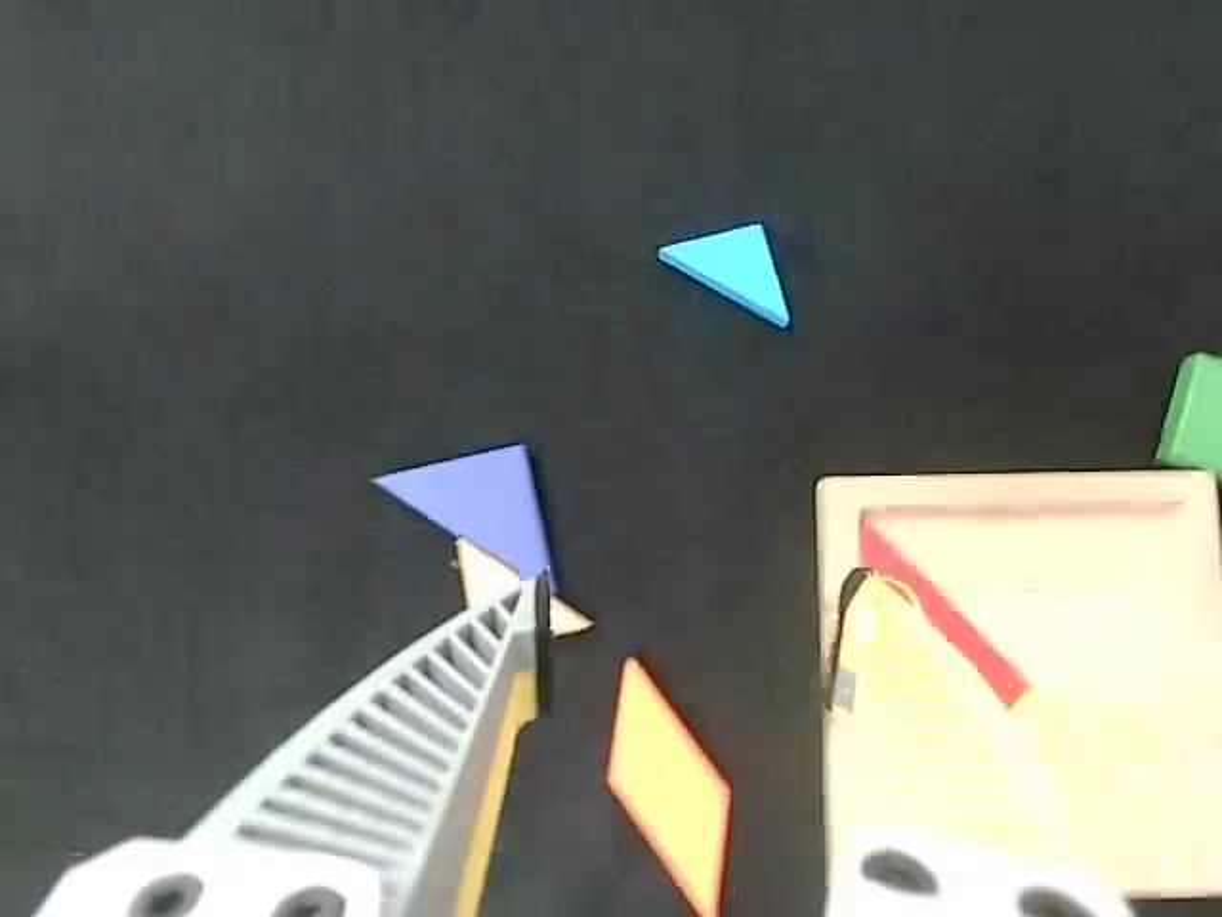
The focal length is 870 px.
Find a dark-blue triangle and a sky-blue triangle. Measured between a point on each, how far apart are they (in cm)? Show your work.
Dark-blue triangle: at (480, 501), depth ≈ 26.5 cm
Sky-blue triangle: at (730, 274), depth ≈ 28.1 cm
Offset across the image ≈ 10.7 cm
Depth offset = 28.1 - 26.5 = 1.6 cm
Distance = √(offset across the image² + depth offset²) = √(10.7² + 1.6²) = 10.8 cm
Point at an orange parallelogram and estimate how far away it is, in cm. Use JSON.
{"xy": [669, 780], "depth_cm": 25.4}
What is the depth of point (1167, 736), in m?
0.259
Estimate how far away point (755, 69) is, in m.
0.290
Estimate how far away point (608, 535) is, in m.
0.270
